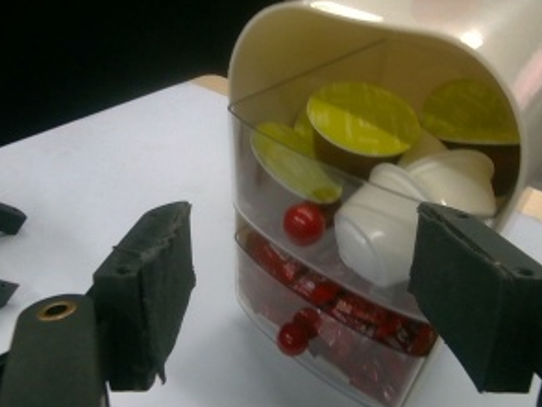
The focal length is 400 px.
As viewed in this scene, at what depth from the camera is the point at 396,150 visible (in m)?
0.186

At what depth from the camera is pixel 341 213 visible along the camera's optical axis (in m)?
0.169

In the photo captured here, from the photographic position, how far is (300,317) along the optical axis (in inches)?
8.64

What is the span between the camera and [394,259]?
0.158 m

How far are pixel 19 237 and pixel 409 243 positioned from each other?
1.094ft

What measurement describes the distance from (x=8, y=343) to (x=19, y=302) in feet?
0.113

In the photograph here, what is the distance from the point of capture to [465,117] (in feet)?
0.741

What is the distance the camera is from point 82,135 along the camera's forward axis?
486mm

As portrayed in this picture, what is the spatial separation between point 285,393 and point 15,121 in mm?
938

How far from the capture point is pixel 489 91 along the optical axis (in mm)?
236

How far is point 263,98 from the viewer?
0.204m

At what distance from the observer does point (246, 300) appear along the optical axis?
0.259 metres

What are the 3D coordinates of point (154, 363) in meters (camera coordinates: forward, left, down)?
(0.073, 0.021, 0.029)

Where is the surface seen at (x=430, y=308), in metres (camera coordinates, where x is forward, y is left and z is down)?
(0.090, -0.036, 0.023)

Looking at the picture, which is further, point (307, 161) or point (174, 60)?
point (174, 60)

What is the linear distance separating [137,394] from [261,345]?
0.083 metres

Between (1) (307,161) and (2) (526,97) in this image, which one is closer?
(2) (526,97)

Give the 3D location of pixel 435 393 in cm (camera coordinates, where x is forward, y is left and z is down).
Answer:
(24.9, -10.2, 11.7)

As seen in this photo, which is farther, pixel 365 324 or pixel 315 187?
pixel 365 324

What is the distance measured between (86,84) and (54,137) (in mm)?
604

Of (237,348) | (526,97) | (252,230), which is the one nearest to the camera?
(526,97)

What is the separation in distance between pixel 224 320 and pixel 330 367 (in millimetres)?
88

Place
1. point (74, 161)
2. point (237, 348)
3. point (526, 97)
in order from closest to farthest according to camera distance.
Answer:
point (526, 97) < point (237, 348) < point (74, 161)
